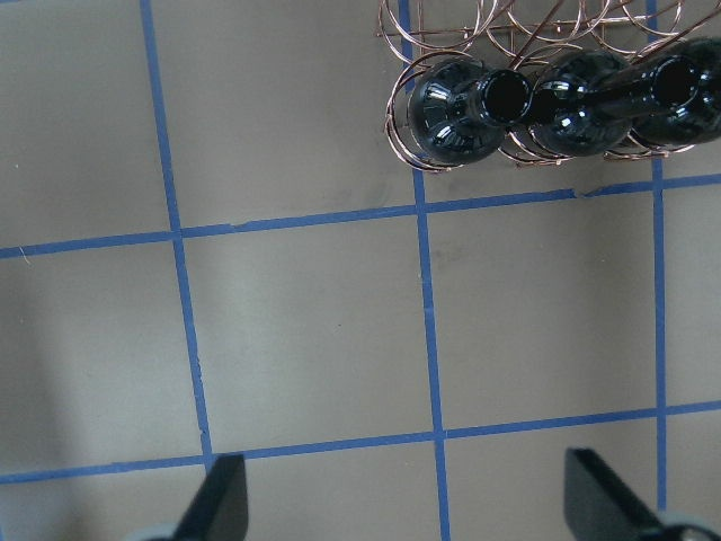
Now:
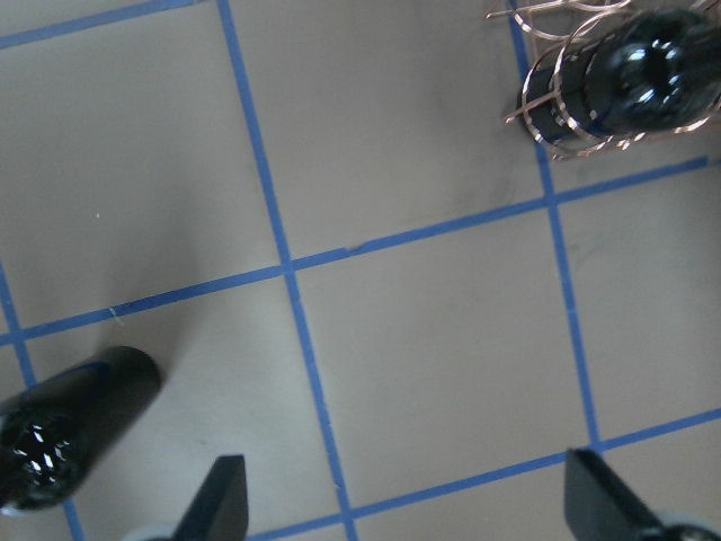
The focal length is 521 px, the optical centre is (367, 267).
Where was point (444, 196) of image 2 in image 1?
[324, 191]
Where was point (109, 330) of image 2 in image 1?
[18, 266]
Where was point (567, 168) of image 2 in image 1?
[439, 182]
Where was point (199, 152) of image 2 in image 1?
[109, 122]
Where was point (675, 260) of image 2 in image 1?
[529, 279]
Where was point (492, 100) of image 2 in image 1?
[378, 110]
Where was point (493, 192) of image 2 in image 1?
[369, 193]
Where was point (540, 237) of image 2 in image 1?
[407, 240]
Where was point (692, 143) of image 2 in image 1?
[557, 175]
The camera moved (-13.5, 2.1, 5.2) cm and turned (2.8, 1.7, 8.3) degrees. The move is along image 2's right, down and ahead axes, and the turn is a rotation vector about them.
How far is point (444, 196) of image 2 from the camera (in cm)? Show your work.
In image 1: (324, 191)
Lens distortion: small
Without the rotation = (324, 191) rotated by (-2.8, -1.7, -8.3) degrees = (300, 225)
Disparity in x = 300 - 444 = -144 px
Pixels from centre = 300 - 367 = -67 px
Depth = (focal length * move right - pixels from centre * move ahead) / disparity = (521 * (-13.5) - (-67) * 5.2) / (-144) = (-7033.5 - (-348.4)) / (-144) = -6685.1 / (-144) = 46.4 cm
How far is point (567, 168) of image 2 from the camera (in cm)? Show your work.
In image 1: (439, 182)
Lens distortion: small
Without the rotation = (439, 182) rotated by (-2.8, -1.7, -8.3) degrees = (412, 200)
Disparity in x = 412 - 567 = -155 px
Pixels from centre = 412 - 367 = 45 px
Depth = (focal length * move right - pixels from centre * move ahead) / disparity = (521 * (-13.5) - 45 * 5.2) / (-155) = (-7033.5 - 234) / (-155) = -7267.5 / (-155) = 46.9 cm
